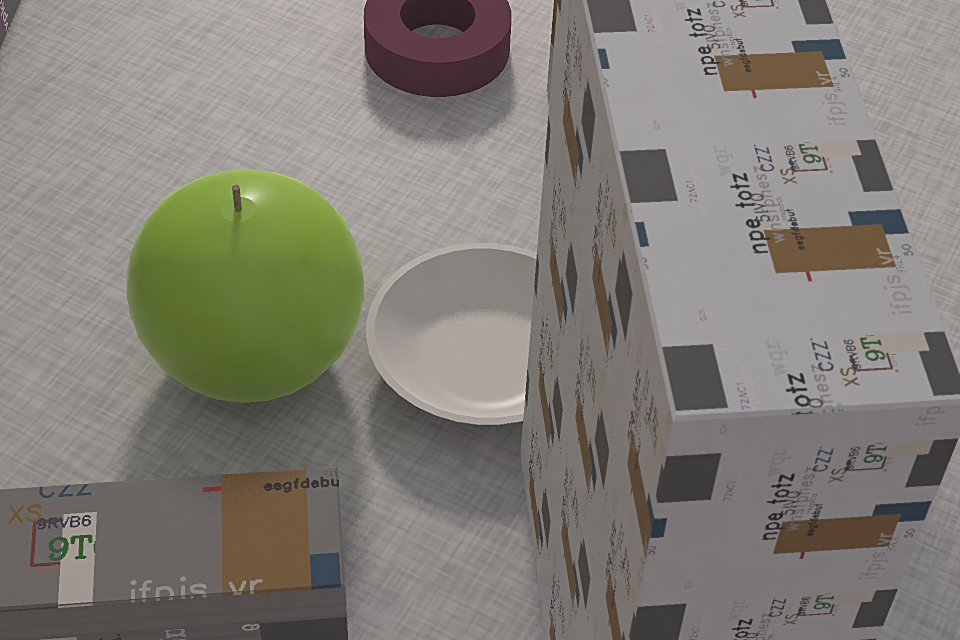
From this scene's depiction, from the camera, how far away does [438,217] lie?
67.4cm

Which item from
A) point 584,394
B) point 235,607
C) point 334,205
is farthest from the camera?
point 334,205

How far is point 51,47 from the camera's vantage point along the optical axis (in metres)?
0.733

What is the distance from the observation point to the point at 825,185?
36.7 centimetres

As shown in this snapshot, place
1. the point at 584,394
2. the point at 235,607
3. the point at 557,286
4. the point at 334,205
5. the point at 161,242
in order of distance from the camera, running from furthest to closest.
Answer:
the point at 334,205 → the point at 161,242 → the point at 235,607 → the point at 557,286 → the point at 584,394

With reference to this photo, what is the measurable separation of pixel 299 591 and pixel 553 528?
8.0cm

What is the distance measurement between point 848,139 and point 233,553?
24.4cm

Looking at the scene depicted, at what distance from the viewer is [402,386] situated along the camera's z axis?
0.598 m

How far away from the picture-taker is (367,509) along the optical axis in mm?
583

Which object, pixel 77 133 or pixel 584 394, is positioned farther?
pixel 77 133

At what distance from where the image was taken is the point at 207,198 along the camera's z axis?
1.881ft

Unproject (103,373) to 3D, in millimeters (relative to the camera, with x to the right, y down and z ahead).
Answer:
(-136, 19, 618)

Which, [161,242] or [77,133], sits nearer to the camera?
[161,242]

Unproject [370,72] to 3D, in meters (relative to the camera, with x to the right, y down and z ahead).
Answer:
(-0.047, -0.105, 0.729)

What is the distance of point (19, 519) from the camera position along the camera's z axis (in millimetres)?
532

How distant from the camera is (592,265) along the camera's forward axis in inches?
16.25

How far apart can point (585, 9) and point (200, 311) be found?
20.6 cm

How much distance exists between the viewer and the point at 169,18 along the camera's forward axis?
748 millimetres

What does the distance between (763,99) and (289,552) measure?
0.735 feet

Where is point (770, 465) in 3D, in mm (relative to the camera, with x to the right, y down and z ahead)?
(57, 29, 339)

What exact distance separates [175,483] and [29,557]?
0.164 ft

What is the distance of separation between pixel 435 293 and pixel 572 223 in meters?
0.201
